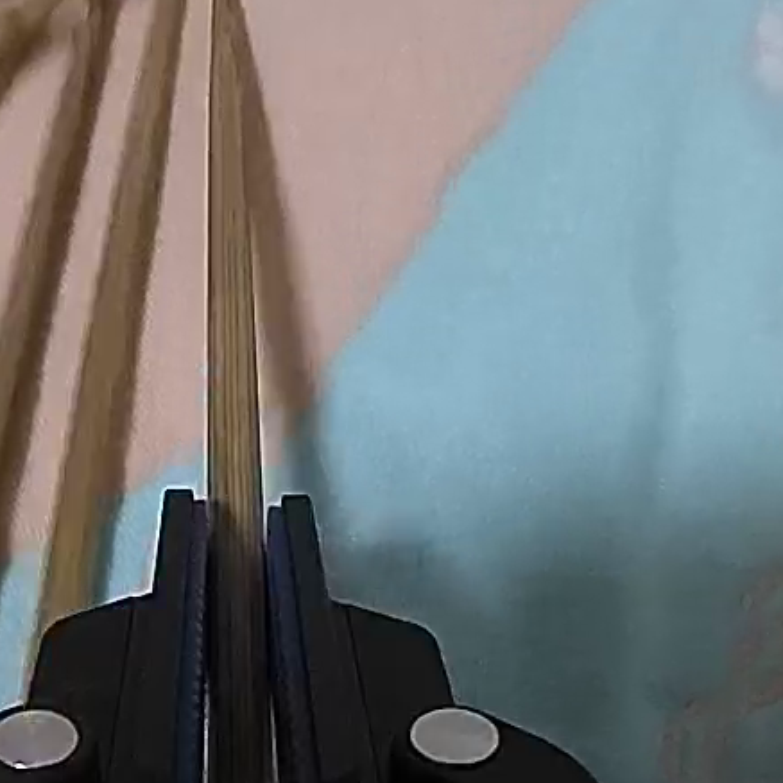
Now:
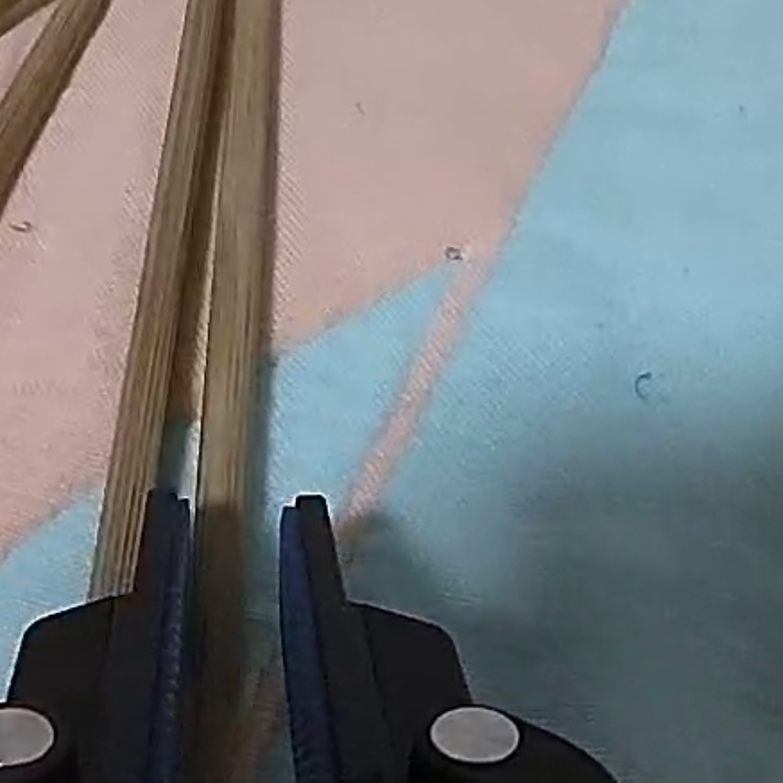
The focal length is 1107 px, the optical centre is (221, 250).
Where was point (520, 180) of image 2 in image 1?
[336, 344]
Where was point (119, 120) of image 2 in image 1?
out of view
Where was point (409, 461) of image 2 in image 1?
hidden
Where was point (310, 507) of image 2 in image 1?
on the gripper
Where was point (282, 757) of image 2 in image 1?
out of view
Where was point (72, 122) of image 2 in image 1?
out of view
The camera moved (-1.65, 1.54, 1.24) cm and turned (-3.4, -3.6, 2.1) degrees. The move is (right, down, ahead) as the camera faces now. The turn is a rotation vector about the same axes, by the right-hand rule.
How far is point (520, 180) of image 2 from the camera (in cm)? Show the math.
Same point in image 1: (336, 344)
Lens distortion: too large to triangulate
Depth by eye ~ 17.2 cm
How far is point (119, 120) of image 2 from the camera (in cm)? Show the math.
Same point in image 1: out of view, so can't triangulate
Depth by eye ~ 19.0 cm
